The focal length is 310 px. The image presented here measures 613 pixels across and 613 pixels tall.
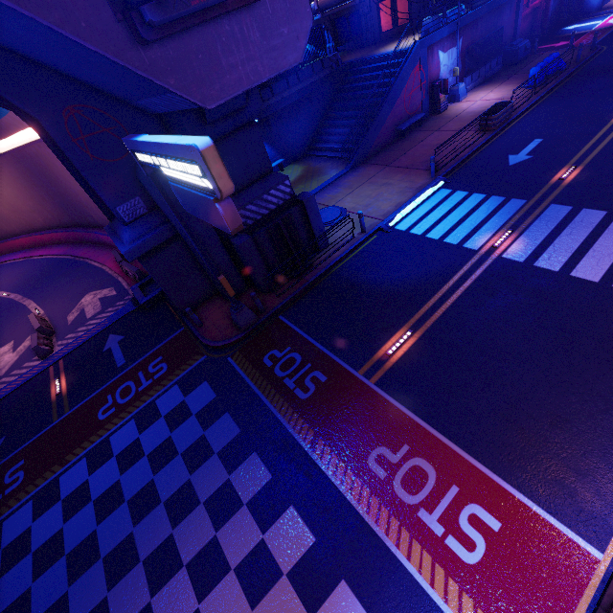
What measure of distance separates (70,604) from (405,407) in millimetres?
9677

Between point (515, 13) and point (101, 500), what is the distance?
40.6 metres

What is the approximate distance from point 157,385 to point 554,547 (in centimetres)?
1221

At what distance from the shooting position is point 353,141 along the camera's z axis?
65.0 ft

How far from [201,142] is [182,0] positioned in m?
3.68

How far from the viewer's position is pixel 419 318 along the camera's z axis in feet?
34.0

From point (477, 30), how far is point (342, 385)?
95.4ft

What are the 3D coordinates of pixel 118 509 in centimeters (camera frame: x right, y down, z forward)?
(-545, 586, 887)

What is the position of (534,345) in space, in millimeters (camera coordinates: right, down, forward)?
(6347, 1078, 8516)

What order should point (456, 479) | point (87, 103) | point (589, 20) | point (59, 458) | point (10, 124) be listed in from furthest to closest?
point (589, 20)
point (10, 124)
point (59, 458)
point (87, 103)
point (456, 479)

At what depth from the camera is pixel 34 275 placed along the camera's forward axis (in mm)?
25375

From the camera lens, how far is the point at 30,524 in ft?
30.8

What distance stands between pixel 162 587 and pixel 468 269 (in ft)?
42.3

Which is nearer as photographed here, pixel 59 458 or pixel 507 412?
pixel 507 412

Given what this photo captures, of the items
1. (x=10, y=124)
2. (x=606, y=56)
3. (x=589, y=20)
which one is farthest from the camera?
(x=589, y=20)

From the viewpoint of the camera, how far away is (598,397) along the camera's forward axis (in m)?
7.19

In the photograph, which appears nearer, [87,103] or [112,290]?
[87,103]

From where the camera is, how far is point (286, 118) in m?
22.9

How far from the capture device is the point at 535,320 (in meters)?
9.03

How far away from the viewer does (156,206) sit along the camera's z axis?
480 inches

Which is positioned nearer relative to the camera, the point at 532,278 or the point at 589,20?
the point at 532,278

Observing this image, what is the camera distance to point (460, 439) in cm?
746

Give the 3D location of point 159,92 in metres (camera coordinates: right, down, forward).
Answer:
(-3.69, -5.37, 7.69)
